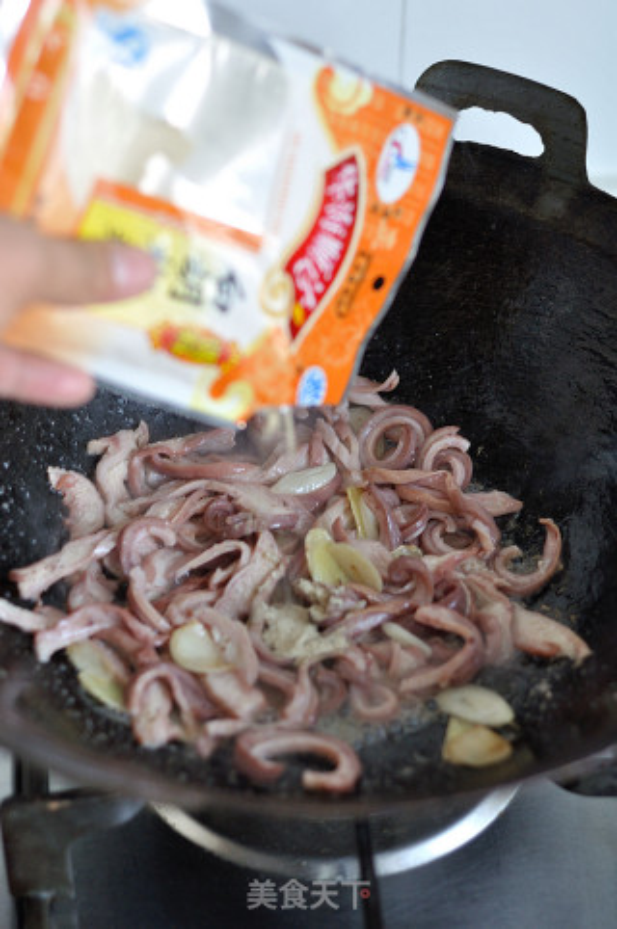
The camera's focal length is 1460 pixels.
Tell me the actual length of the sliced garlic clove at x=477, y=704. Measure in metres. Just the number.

0.029

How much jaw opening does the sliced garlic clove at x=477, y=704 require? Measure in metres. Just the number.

0.013

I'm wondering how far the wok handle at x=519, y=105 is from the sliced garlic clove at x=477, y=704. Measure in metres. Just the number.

0.241

